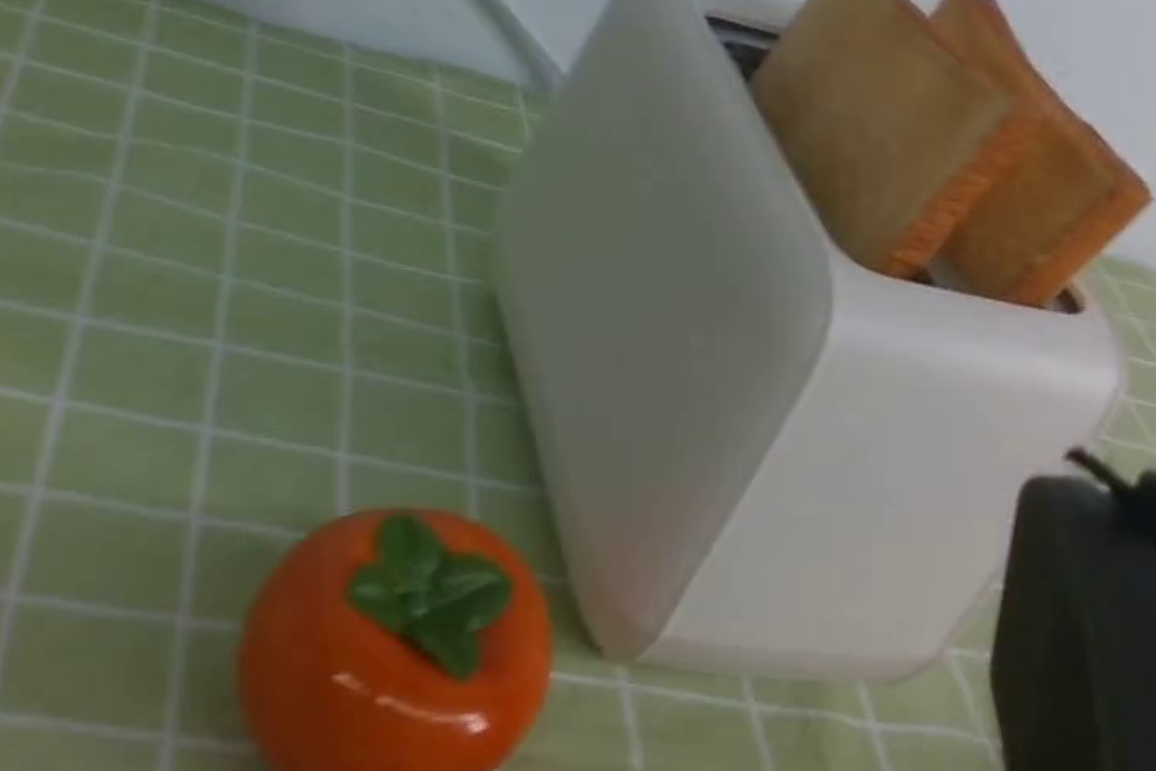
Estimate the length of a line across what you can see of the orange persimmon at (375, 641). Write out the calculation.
Actual size ≈ 8.6 cm
Edge pixels: (241, 641), (550, 641)
Size in pixels = 550 − 241 = 309 px
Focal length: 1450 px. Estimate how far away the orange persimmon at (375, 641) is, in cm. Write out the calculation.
Depth = focal length × actual size ÷ size in pixels = 1450 × 8.6 ÷ 309 = 40.4 cm
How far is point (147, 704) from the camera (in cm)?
40.6
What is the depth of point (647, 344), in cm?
46.4
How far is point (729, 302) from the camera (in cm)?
42.9
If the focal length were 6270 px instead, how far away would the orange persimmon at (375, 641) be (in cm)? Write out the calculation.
Depth = focal length × actual size ÷ size in pixels = 6270 × 8.6 ÷ 309 = 174.5 cm
